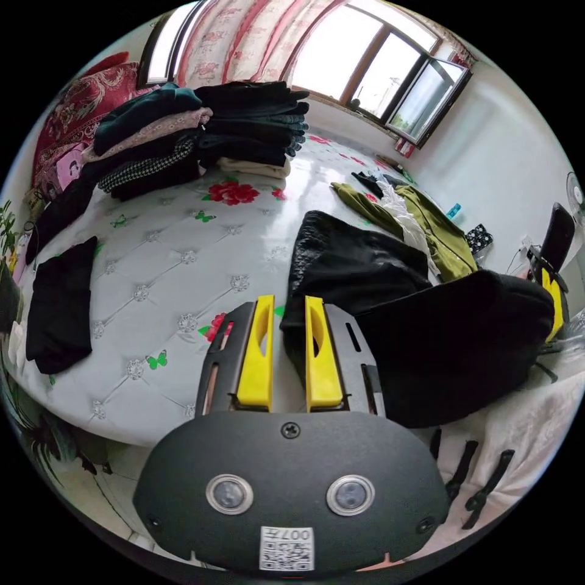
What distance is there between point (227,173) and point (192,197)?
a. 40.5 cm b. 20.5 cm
b

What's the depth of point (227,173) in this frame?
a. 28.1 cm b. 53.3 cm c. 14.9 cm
b

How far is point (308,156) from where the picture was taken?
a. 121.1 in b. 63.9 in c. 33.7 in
c

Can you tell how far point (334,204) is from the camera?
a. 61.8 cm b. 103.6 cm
a

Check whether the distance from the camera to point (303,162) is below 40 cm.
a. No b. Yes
a

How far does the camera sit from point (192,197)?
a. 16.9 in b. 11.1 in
a

